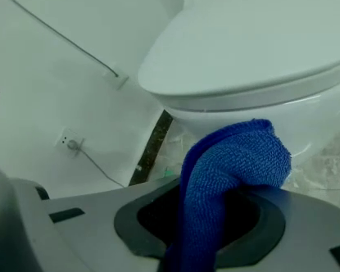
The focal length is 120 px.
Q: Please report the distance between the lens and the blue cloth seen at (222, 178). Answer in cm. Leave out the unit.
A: 7.1
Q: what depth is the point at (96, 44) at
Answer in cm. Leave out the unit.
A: 45.7
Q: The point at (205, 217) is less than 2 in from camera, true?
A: No.
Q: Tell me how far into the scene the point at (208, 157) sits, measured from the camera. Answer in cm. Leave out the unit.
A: 8.1
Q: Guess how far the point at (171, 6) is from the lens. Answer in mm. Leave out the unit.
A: 575
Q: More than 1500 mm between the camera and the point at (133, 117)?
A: No.
